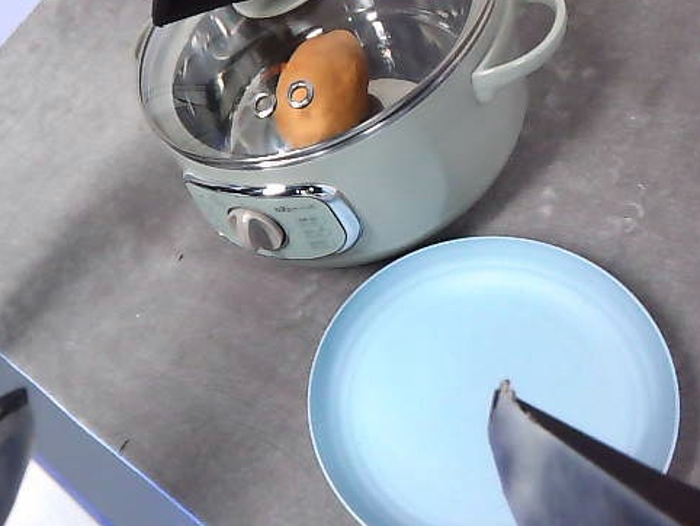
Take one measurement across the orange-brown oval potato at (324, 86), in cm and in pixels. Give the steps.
Real size ~ 6.4 cm
Edge pixels: (277, 101), (367, 74)
Size in the image = sqrt((367 - 277)**2 + (101 - 74)**2) = 94 px
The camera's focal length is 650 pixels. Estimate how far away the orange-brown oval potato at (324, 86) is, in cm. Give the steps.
Depth = focal length * real size / size in the image = 650 * 6.4 / 94 = 44.3 cm
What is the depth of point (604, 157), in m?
0.435
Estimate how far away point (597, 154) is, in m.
0.438
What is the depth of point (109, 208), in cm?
61.4
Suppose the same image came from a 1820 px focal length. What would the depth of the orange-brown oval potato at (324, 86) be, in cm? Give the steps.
Depth = focal length * real size / size in the image = 1820 * 6.4 / 94 = 123.9 cm
